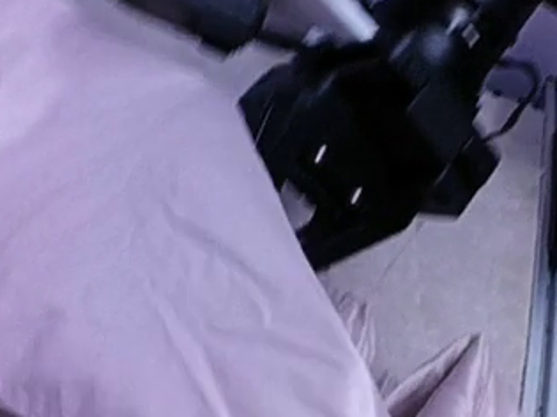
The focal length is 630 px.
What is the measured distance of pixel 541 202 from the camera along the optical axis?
510mm

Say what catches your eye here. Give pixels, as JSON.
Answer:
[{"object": "pink fabric", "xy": [73, 253]}]

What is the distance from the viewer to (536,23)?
65.7 centimetres

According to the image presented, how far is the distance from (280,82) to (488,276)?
275 millimetres

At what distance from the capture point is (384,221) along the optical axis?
0.229 m

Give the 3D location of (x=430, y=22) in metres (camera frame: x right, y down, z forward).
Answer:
(0.058, -0.072, 0.228)

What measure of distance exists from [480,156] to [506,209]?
312 mm

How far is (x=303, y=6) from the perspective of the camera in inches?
8.49

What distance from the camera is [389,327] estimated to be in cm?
40.1

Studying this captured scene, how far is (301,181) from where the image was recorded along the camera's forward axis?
0.715 feet

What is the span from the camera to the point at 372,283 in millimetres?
429

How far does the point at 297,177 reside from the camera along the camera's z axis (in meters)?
0.216

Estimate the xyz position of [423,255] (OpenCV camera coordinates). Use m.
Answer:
(0.107, 0.035, 0.454)
